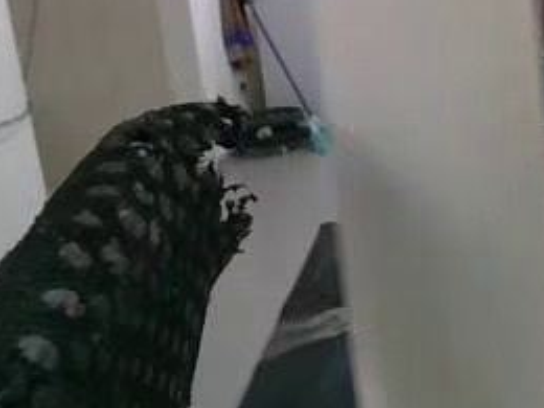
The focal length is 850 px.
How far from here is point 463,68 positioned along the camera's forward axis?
0.10 m

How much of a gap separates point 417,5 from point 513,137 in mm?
20

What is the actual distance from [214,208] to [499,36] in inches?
1.50

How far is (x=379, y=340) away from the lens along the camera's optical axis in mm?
110

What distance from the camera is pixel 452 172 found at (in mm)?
101

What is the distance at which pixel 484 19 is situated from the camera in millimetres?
95

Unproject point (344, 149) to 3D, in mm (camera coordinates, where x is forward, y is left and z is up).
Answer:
(105, -9, 7)

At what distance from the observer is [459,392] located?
0.10 m

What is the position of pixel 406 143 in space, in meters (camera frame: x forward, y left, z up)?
(0.102, -0.017, 0.007)

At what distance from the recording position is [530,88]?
0.10m

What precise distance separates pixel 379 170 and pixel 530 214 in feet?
0.06

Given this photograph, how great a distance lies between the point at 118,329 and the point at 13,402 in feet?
0.04

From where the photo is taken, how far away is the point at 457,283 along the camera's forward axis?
0.342 ft

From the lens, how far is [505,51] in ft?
0.31

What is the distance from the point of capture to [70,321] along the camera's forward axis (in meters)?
0.07

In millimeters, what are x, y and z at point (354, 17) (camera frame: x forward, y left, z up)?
(100, -10, 22)
